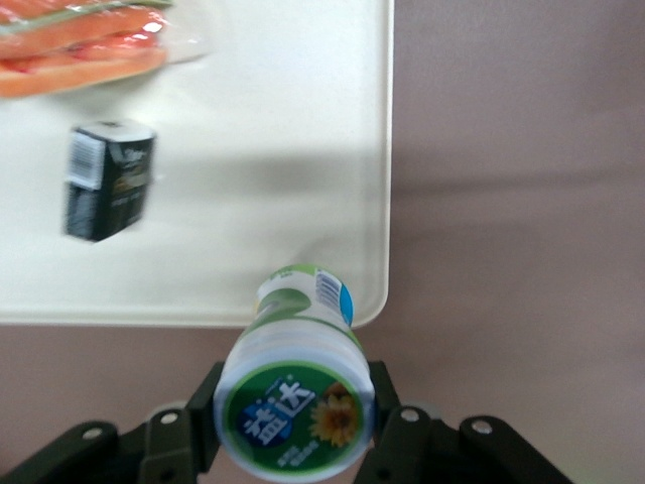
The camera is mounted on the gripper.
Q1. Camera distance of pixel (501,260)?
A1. 0.296 metres.

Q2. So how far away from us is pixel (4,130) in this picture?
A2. 0.284 metres.

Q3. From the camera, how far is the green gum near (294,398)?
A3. 0.126 metres.

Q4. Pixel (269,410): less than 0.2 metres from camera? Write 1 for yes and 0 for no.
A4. 1

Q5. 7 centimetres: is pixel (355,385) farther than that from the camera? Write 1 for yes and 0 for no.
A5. 1

